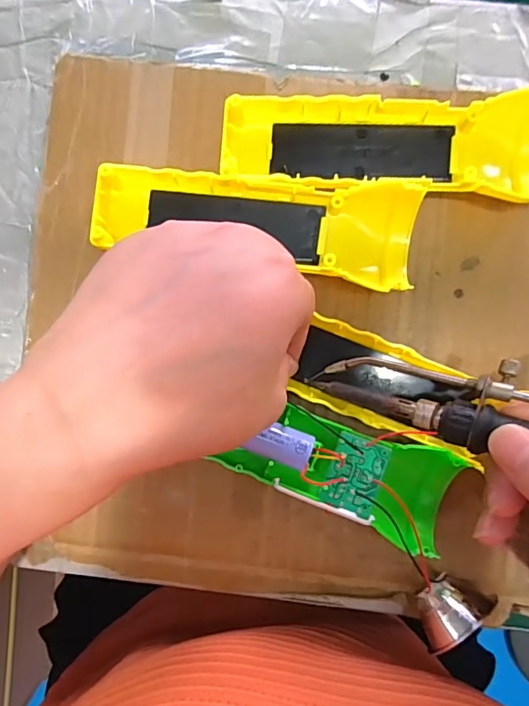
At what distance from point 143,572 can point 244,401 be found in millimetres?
157

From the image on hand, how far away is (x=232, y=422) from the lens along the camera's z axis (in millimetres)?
159

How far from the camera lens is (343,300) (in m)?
0.267

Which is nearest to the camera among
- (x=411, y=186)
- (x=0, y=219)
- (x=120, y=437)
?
(x=120, y=437)

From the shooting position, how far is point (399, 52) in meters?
0.284

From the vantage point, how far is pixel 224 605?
31.3 cm

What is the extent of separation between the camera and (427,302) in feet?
0.876

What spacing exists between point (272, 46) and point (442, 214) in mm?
131

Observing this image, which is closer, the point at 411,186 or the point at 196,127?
the point at 411,186

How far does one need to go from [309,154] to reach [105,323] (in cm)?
16.3

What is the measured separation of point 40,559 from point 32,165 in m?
0.221

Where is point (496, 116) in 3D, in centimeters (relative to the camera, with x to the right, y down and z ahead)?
(11.3, -11.6, 25.6)

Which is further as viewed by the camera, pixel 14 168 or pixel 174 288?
pixel 14 168

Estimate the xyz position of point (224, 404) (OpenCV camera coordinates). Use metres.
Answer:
(-0.013, 0.017, 0.155)

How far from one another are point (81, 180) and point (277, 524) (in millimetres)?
217

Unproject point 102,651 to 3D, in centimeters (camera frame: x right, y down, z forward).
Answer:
(-11.6, 21.3, 32.1)

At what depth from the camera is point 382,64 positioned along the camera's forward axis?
0.284 metres

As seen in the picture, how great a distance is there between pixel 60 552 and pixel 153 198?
7.90 inches

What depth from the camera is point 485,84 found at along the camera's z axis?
0.284 metres

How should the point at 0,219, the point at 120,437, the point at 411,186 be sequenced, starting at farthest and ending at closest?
the point at 0,219, the point at 411,186, the point at 120,437

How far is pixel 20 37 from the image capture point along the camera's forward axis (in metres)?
0.276

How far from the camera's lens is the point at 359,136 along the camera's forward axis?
265 mm

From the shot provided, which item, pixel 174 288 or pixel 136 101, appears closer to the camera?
pixel 174 288
